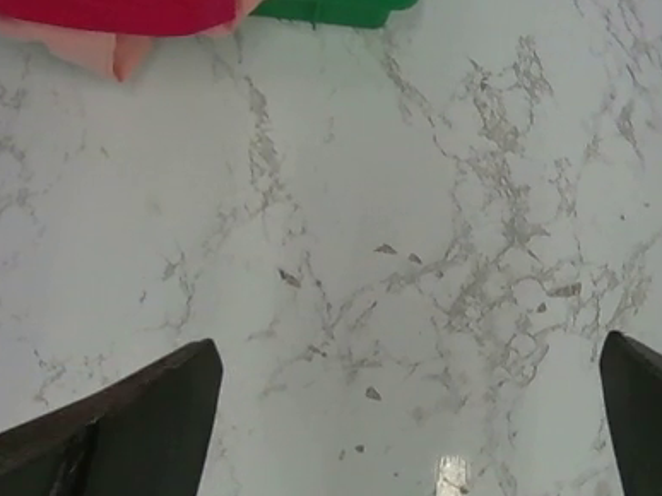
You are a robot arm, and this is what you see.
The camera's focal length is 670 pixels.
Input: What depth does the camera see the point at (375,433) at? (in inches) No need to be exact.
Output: It's about 16 in away.
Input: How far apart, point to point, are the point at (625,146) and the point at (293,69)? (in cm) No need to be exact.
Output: About 24 cm, straight-line.
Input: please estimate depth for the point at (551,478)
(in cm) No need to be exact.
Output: The point at (551,478) sits about 41 cm away.
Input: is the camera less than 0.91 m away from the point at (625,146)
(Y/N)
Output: Y.
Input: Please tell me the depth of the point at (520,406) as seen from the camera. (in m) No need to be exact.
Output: 0.42 m from the camera.
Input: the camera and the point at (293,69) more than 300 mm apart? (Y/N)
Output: Y.
